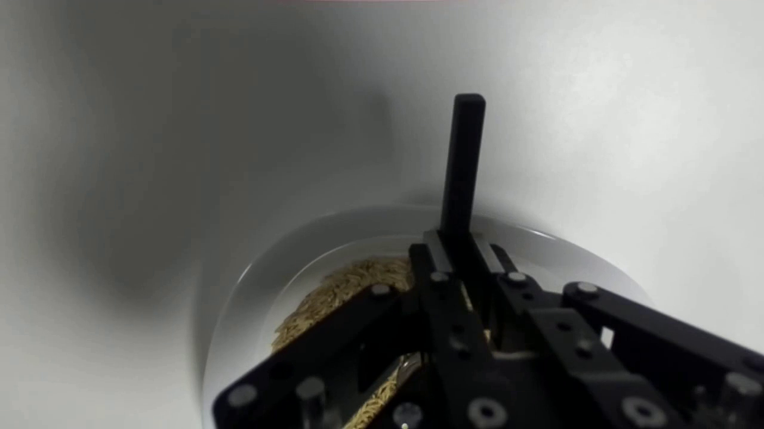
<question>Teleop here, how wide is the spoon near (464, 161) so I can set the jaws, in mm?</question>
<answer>11</answer>
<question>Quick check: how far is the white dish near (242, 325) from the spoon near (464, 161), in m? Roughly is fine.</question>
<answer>0.14</answer>
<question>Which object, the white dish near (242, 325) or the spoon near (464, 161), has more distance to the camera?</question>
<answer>white dish</answer>
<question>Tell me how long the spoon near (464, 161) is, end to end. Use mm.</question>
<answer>53</answer>
